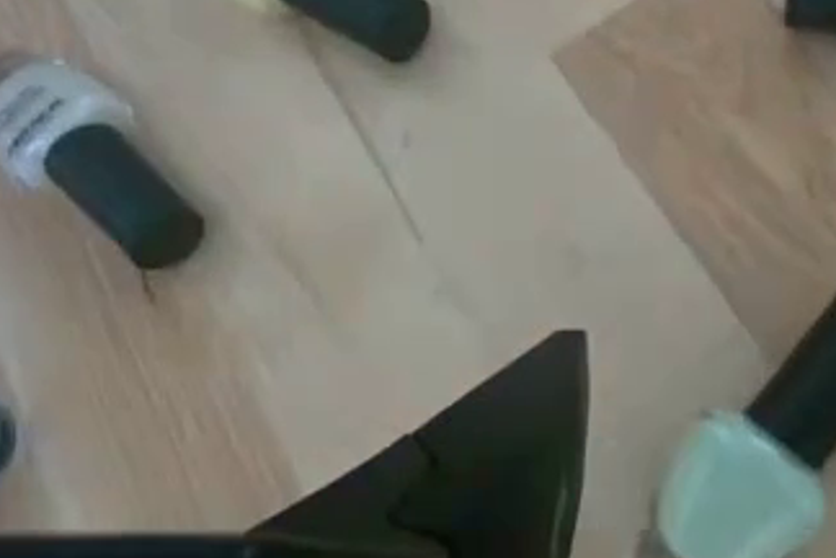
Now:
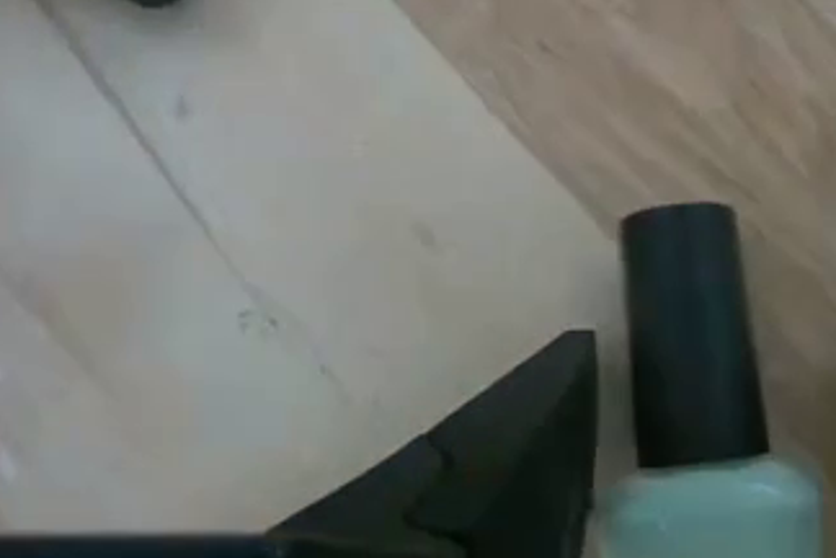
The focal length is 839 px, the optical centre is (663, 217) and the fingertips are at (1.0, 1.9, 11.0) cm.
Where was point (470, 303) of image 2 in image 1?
[597, 304]
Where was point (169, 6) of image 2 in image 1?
[404, 62]
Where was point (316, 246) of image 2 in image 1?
[490, 249]
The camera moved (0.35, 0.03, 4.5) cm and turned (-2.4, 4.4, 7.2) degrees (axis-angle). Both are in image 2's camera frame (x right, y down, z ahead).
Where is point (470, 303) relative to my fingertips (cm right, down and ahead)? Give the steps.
Same point in image 1: (597, 304)
Lens distortion: small
Corrected for the turn = (597, 304) rotated by (2.4, -4.4, -7.2) degrees = (541, 281)
Disparity in x = 541 − 470 = 71 px
Pixels from centre = 541 − 663 = -122 px
Depth = (focal length × move right − pixels from centre × move ahead) ÷ disparity = (839 × 0.35 − (-122) × 4.5) ÷ 71 = (293.65 − (-549)) ÷ 71 = 842.65 ÷ 71 = 11.9 cm
Right of the camera = (x − centre x) × depth ÷ focal length = (470 − 663) × 11.9 ÷ 839 = -2.7 cm
Down from the camera = (y − centre y) × depth ÷ focal length = (303 − 217) × 11.9 ÷ 839 = 1.2 cm
Offset = (right, down, depth) − fingertips = (-2.7, 1.2, 11.9) − (1.0, 1.9, 11.0) = (-3.7, -0.7, 0.9) cm
Between the fingers? maybe
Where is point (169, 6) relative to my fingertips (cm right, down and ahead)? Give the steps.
Same point in image 1: (404, 62)
Lens distortion: small
Corrected for the turn = (404, 62) rotated by (2.4, -4.4, -7.2) degrees = (309, 60)
Disparity in x = 309 − 169 = 140 px
Pixels from centre = 309 − 663 = -354 px
Depth = (focal length × move right − pixels from centre × move ahead) ÷ disparity = (839 × 0.35 − (-354) × 4.5) ÷ 140 = (293.65 − (-1593)) ÷ 140 = 1886.65 ÷ 140 = 13.5 cm
Right of the camera = (x − centre x) × depth ÷ focal length = (169 − 663) × 13.5 ÷ 839 = -7.9 cm
Down from the camera = (y − centre y) × depth ÷ focal length = (6 − 217) × 13.5 ÷ 839 = -3.4 cm
Offset = (right, down, depth) − fingertips = (-7.9, -3.4, 13.5) − (1.0, 1.9, 11.0) = (-8.9, -5.3, 2.5) cm
Between the fingers? no
